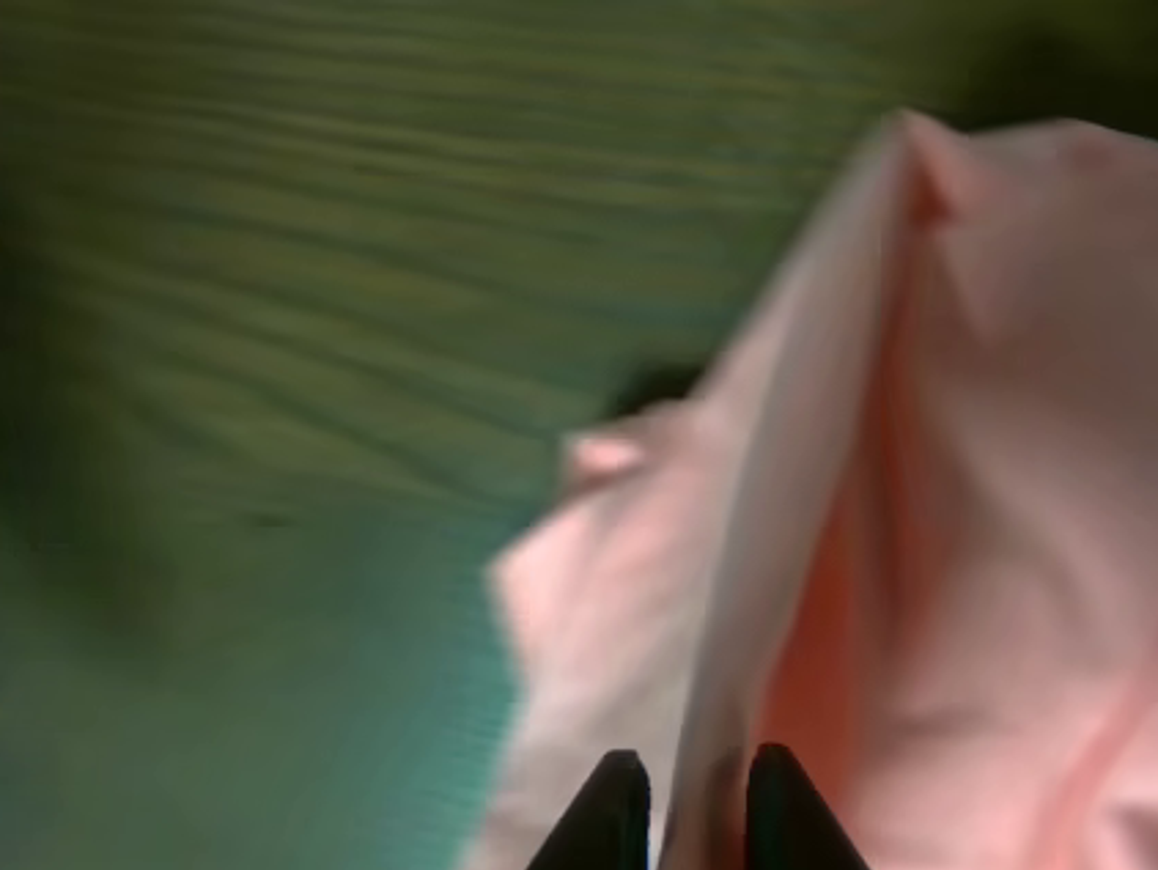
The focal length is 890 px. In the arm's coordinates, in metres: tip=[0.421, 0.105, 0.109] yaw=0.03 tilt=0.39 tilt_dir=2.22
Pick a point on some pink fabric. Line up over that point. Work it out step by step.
Pink fabric: at (1024, 547)
Going straight down, the gripper lands at: (820, 581)
Gap right in the image ≈ 0.042 m
Gap up in the image ≈ 0.018 m
Image right, in the arm's axes = (cos(yaw), sin(yaw)) = (cos(0.03), sin(0.03)) = (1.000, 0.030)
Image up, in the arm's axes = (-sin(yaw), cos(yaw)) = (-0.030, 1.000)
Move = gap right × image right + gap up × image up = 0.042 × (1.000, 0.030) + 0.018 × (-0.030, 1.000) = (0.041, 0.019) m
Goal = tip + move = (0.421, 0.105) + (0.041, 0.019) = (0.462, 0.124) m
Length of the move = √(0.041² + 0.019²) = 0.045 m
Already lined up (within 0.02 m)? 0.045 ≥ 0.02, so no
